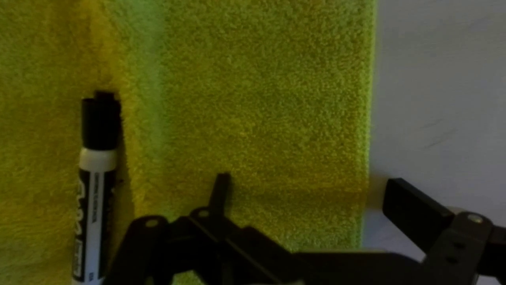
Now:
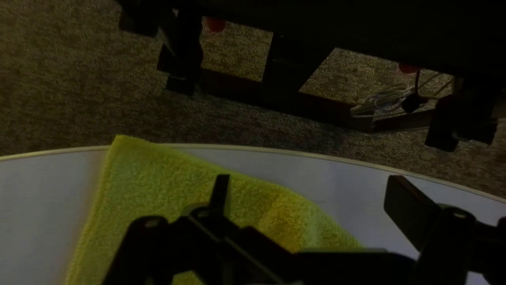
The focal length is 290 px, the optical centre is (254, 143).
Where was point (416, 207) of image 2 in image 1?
on the gripper
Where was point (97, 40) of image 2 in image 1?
out of view
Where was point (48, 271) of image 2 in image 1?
out of view
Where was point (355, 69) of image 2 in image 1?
out of view
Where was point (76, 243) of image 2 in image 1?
out of view
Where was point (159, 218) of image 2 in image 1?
on the gripper
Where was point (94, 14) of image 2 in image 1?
out of view
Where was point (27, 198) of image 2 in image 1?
out of view
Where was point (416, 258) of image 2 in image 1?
on the gripper
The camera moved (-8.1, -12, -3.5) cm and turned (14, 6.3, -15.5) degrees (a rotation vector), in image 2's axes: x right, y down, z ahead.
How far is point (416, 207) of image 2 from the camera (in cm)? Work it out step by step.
Same point in image 1: it moves with the camera, so can't triangulate
Estimated depth: about 13.1 cm
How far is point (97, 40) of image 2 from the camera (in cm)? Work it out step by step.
Same point in image 1: out of view, so can't triangulate
Estimated depth: about 98.8 cm
